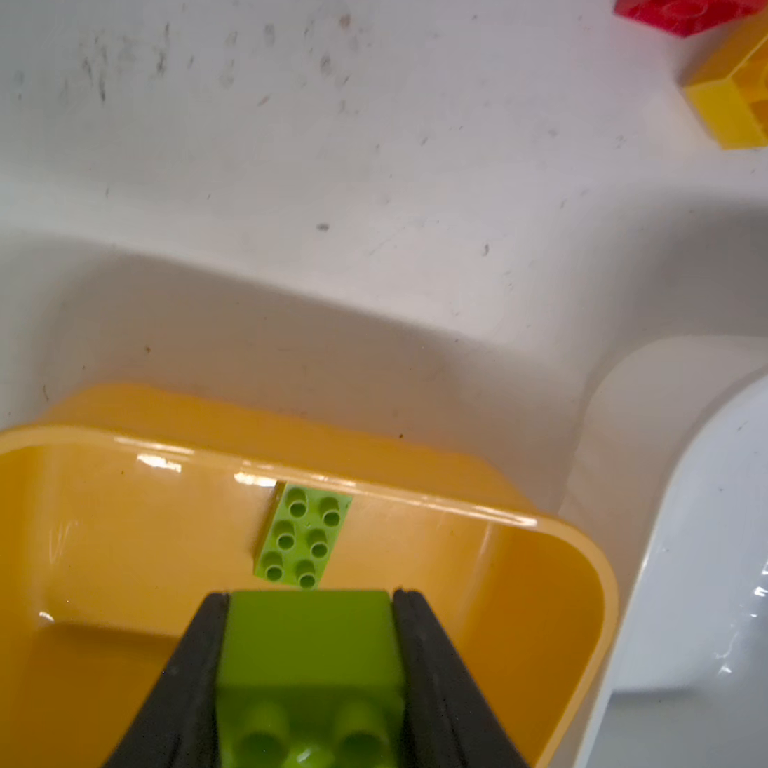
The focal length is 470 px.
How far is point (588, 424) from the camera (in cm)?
22.4
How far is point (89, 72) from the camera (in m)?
0.167
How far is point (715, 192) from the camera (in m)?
0.201
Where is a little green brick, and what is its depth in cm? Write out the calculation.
Pixel: (311, 653)
Endpoints: (215, 683), (405, 683)
Span in the image = 405 - 215 = 190 px
Real span ≈ 2.8 cm
Depth = focal length · real span / span in the image = 470 · 2.8 / 190 = 6.9 cm
